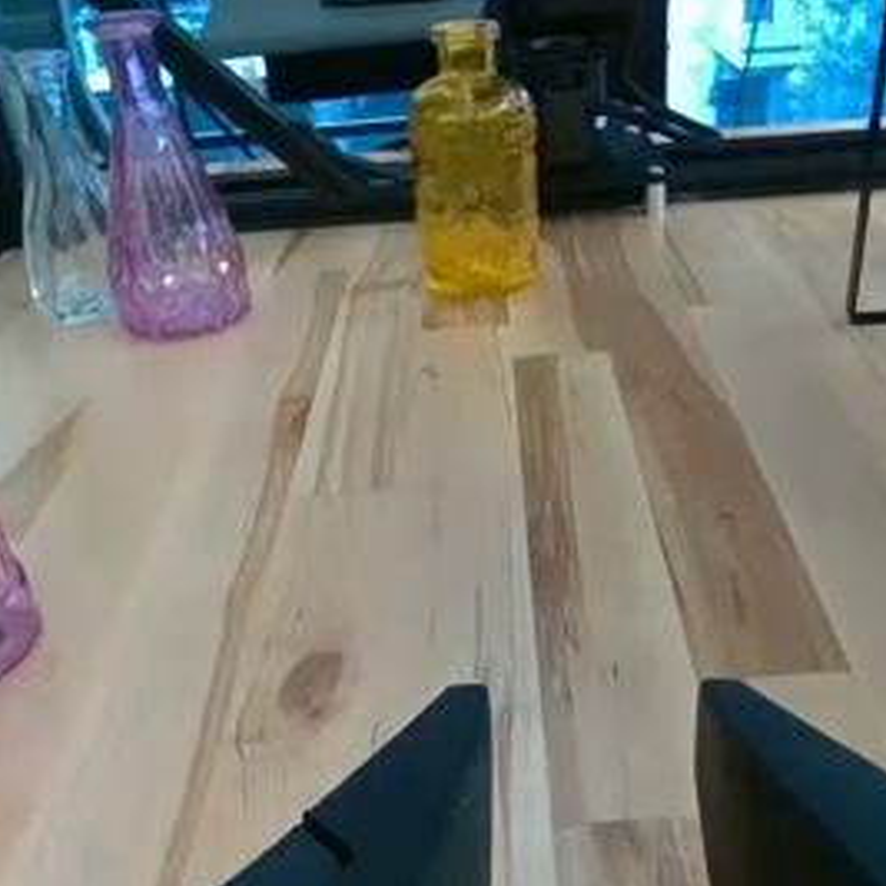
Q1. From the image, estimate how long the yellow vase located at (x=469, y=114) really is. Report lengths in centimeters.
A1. 13.1 cm.

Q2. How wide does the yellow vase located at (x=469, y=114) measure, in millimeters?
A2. 58 mm.

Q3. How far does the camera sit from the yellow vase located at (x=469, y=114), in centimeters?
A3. 52.1 cm.

